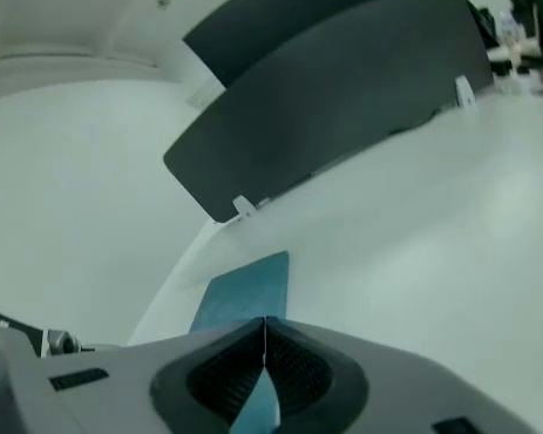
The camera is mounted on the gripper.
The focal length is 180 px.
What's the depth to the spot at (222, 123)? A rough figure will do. 13 in
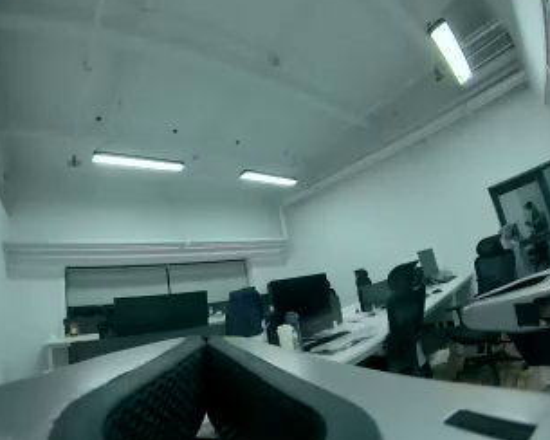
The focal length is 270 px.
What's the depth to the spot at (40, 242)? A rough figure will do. 110 in
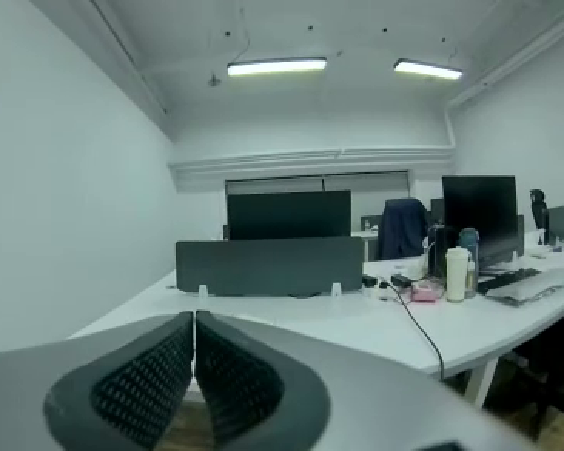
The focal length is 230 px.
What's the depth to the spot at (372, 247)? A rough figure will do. 143 in
